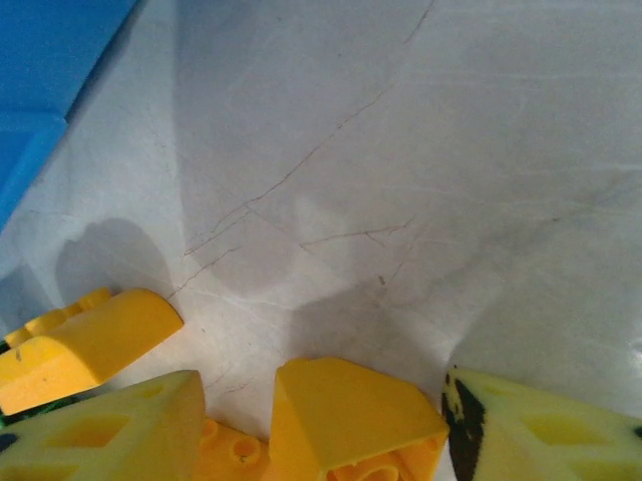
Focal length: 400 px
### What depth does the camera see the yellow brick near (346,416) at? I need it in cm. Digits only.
8.5

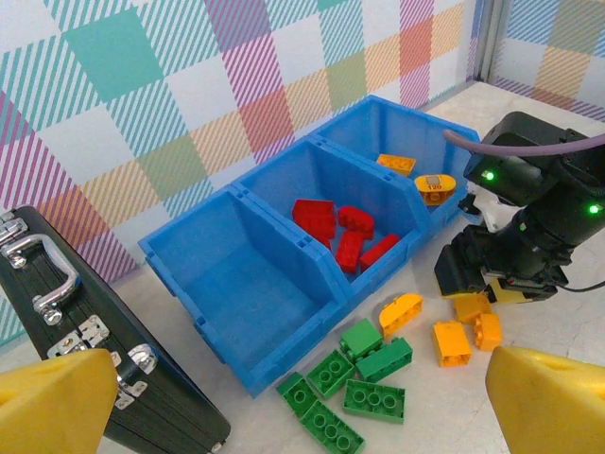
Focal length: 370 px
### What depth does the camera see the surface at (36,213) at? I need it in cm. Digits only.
41.1

